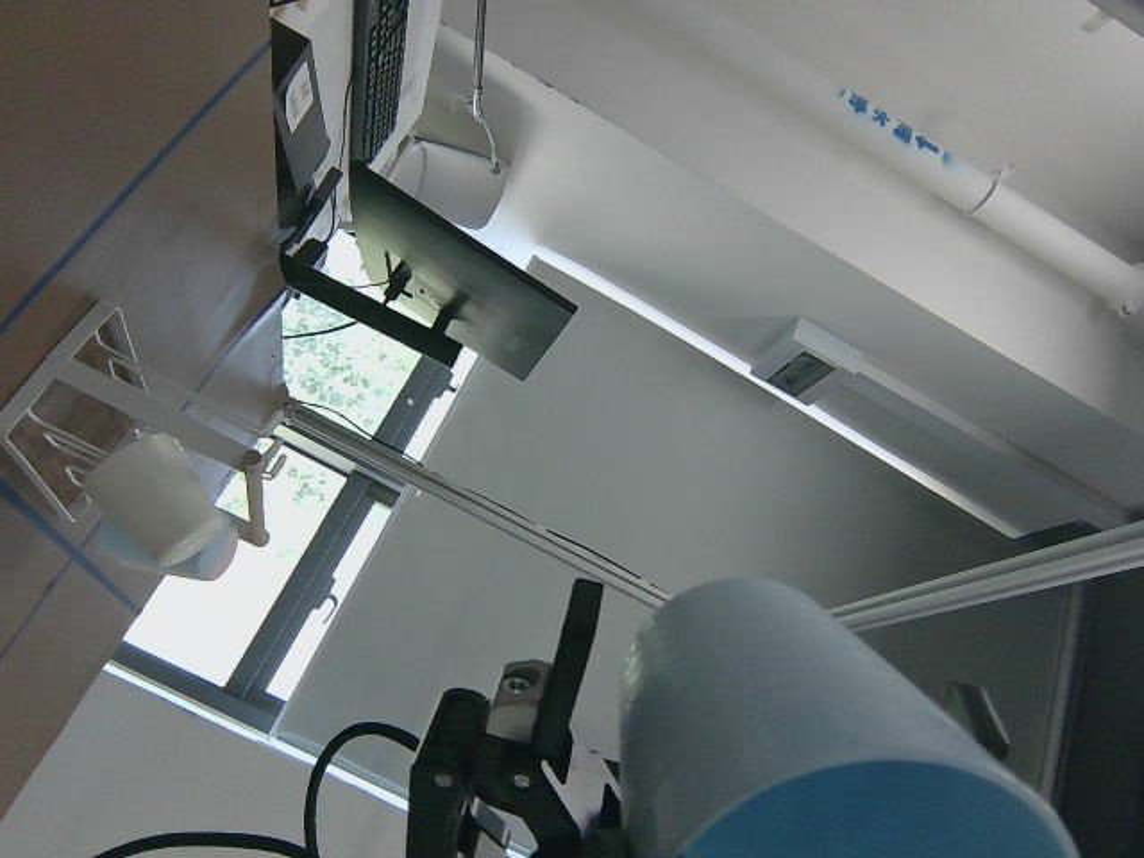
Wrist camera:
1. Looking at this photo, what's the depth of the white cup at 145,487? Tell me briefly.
Close to 0.618 m.
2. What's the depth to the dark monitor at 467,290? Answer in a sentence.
I'd estimate 1.117 m.
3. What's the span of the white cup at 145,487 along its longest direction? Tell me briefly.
Somewhere around 0.094 m.
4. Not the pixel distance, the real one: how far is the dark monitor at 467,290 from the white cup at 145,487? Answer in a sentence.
The distance is about 0.578 m.
